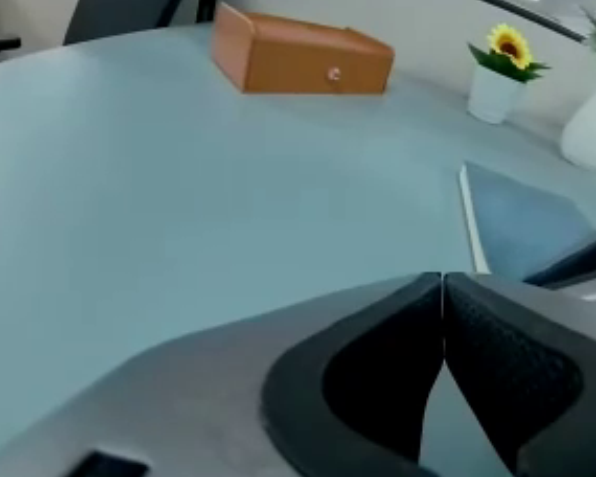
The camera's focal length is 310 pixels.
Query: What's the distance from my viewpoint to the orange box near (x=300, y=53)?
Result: 14.1 inches
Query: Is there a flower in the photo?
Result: Yes, there is.
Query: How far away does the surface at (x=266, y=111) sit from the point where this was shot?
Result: 13.6 inches
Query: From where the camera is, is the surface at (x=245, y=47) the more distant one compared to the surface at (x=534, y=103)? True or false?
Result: false
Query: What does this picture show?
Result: A robot gripper is over a pale blue-grey tabletop that holds an orange-brown box, a blue book or notebook, and a yellow sunflower in a white pot.
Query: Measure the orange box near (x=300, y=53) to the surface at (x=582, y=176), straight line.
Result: 18.4 inches
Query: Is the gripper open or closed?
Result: Closed, with its fingertips together.
